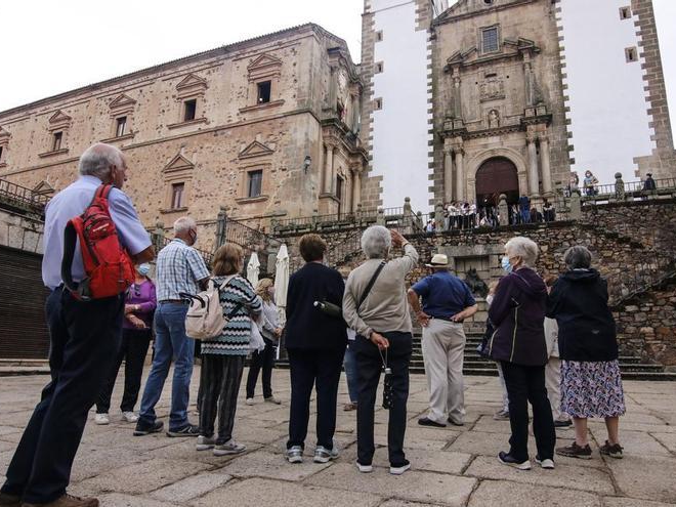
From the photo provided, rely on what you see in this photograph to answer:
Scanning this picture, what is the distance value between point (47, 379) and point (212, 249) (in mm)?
10692

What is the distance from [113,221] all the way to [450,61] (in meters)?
22.3

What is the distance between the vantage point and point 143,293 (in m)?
4.67

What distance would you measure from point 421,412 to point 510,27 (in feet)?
71.7

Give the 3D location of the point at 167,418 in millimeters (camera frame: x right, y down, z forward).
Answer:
(-1694, 1651, 4540)

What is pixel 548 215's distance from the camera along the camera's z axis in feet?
46.9

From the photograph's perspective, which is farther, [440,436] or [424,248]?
[424,248]

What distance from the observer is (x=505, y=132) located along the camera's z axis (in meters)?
19.9

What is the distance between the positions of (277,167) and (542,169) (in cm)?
1170

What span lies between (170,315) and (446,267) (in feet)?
9.15

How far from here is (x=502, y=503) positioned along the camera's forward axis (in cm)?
212

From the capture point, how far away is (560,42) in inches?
761

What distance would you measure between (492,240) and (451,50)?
12437mm

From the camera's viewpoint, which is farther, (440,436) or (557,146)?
(557,146)

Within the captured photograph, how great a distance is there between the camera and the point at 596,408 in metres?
3.07

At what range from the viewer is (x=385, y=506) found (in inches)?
82.4

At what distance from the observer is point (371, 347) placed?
2.95m

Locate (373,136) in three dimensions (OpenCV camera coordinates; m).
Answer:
(1.83, -5.93, 22.29)

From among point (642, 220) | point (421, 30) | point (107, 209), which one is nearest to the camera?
point (107, 209)

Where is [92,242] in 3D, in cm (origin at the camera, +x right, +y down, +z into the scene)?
(-111, -5, 210)

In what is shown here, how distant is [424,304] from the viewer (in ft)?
15.1

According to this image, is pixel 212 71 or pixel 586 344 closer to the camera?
pixel 586 344

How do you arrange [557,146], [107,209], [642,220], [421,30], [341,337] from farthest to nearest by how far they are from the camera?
[421,30], [557,146], [642,220], [341,337], [107,209]
